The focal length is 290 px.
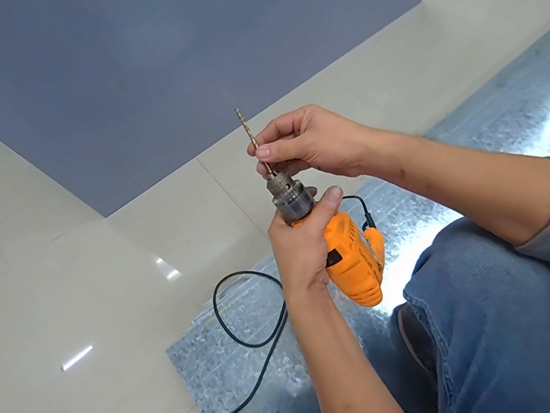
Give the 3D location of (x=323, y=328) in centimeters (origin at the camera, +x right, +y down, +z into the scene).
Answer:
(5.3, 13.2, 31.2)

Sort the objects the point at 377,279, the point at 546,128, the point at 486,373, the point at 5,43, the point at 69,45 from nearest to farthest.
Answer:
1. the point at 486,373
2. the point at 377,279
3. the point at 5,43
4. the point at 69,45
5. the point at 546,128

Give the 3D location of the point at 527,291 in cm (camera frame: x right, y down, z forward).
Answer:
(24.1, 8.1, 27.4)

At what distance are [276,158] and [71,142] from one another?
0.50 meters

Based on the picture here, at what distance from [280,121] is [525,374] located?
0.35 m

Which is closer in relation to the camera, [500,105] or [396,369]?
[396,369]

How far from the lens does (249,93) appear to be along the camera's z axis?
1.09 meters

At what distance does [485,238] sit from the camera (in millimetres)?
296

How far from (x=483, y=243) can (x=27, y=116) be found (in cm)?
75.2

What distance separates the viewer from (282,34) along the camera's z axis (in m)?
1.01

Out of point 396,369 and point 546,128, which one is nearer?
point 396,369

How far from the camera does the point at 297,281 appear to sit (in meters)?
0.31

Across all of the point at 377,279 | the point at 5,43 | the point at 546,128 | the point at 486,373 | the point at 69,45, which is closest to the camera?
the point at 486,373

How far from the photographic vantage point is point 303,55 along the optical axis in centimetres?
104.4

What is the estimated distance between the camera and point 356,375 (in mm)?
298

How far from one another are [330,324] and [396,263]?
0.45 metres

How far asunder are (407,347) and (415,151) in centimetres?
50.5

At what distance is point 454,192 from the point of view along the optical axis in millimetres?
283

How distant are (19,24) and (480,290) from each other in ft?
2.82

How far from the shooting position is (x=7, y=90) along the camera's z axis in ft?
1.73

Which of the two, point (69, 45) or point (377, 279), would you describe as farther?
point (69, 45)

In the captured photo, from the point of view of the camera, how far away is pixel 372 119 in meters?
1.62

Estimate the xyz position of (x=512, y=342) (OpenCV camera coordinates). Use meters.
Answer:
(0.231, 0.133, 0.281)
